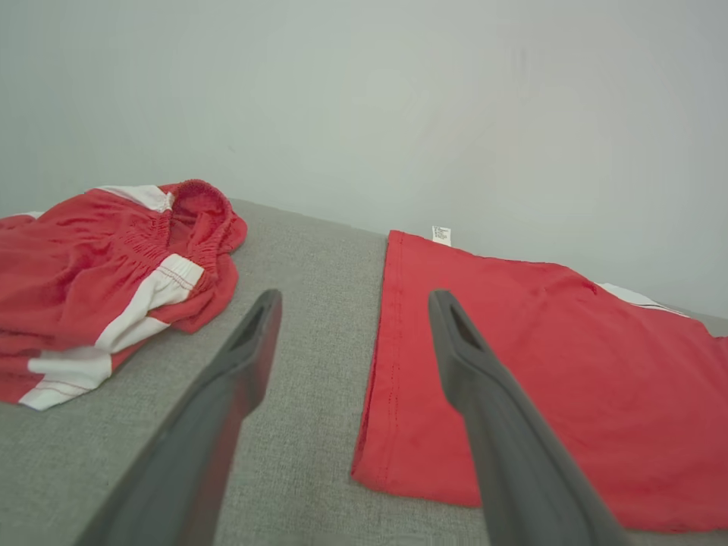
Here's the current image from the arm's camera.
What is the true 3D distance from the crumpled shorts near column 78, row 280 to the surface at column 577, row 40, in cm? ~60.6 centimeters
What's the camera depth reading for the surface at column 201, row 183, in cm? ~33.0 centimeters
What's the range from the camera to the surface at column 224, row 300, in cm? ~26.1 centimeters
From the camera's point of view, is the crumpled shorts near column 78, row 280 or the surface at column 43, row 206 farther away? the surface at column 43, row 206
Tell me: the surface at column 577, row 40 or the surface at column 407, row 387, which is nearer the camera? the surface at column 407, row 387
